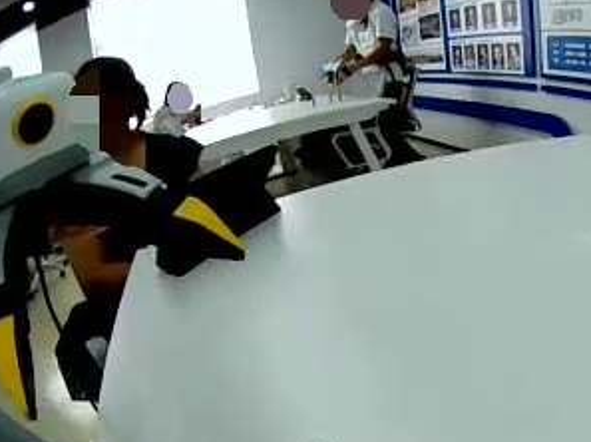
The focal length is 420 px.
closest to lens, the spot at pixel <327, 259> or the spot at pixel <496, 395>:
the spot at pixel <496, 395>
the spot at pixel <341, 194> depth estimate:
744 mm
point-to-point distance the spot at pixel <327, 259>–the spot at pixel <498, 200>:
281 mm
the spot at pixel <432, 321> depth:
346 mm
deeper of the spot at pixel <510, 122> and the spot at pixel <498, 200>:
the spot at pixel <510, 122>
line length the spot at pixel <432, 321> to the spot at pixel <500, 357>:
77 mm
